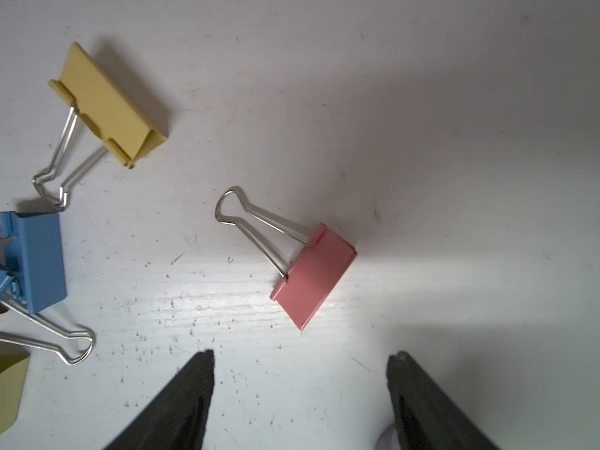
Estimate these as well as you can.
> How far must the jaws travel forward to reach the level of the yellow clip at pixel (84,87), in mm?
77
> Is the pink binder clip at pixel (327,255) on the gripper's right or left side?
right
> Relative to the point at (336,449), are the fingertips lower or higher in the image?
higher
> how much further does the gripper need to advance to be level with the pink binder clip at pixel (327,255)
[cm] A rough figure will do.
6
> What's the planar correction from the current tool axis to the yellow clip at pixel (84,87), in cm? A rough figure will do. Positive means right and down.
[-11, -8]
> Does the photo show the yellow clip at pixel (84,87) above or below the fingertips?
above
